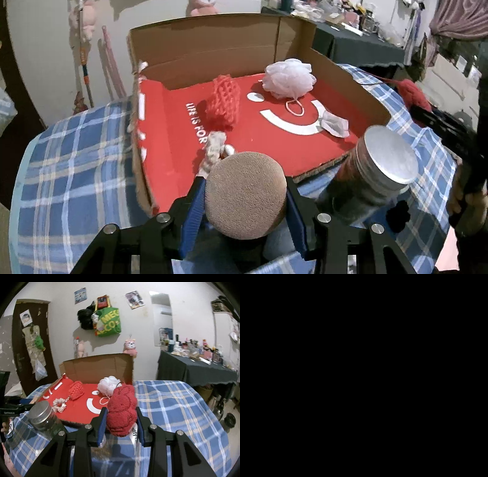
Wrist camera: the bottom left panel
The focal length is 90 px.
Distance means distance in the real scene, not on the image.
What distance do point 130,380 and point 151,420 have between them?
8.49 inches

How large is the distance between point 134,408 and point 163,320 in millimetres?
4079

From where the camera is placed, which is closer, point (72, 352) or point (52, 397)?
point (52, 397)

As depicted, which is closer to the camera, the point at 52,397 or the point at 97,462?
the point at 97,462

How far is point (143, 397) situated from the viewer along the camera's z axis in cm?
32.0

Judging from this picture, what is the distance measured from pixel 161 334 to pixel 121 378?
11.968ft

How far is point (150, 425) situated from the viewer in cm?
8.2

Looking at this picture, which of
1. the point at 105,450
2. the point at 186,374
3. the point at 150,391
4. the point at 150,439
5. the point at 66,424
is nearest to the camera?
the point at 150,439

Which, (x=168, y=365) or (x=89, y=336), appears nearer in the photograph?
(x=168, y=365)

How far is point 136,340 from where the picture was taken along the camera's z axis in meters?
1.103

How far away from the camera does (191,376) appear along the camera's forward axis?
581mm

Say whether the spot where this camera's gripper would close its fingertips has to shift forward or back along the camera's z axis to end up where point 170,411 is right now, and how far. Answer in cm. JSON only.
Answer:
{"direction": "forward", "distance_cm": 11.8}

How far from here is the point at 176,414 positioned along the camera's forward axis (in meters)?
0.231

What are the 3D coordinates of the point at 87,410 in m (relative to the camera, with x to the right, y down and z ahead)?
(-0.107, 0.079, 0.281)

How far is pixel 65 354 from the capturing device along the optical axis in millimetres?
1268

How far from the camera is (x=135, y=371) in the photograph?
52.37 inches

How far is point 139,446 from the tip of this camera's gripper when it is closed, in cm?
11.0

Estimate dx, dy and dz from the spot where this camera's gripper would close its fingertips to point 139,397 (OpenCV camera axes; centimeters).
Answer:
(7.0, 0.2, 19.6)

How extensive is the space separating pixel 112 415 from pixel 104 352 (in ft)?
4.100

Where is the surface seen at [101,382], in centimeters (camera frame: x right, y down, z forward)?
(-6.7, -1.5, 32.4)

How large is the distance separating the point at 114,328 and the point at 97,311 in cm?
31.6

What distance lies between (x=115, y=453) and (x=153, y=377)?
4.371 feet

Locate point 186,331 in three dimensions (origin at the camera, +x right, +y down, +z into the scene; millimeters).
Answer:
(978, -811, 903)

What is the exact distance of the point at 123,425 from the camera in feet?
0.295

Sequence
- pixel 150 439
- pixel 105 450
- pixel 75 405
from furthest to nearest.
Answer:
1. pixel 75 405
2. pixel 105 450
3. pixel 150 439

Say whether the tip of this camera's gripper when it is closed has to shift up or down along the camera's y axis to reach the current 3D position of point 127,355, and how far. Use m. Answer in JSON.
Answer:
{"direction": "up", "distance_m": 0.157}

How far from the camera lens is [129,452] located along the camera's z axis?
0.158 m
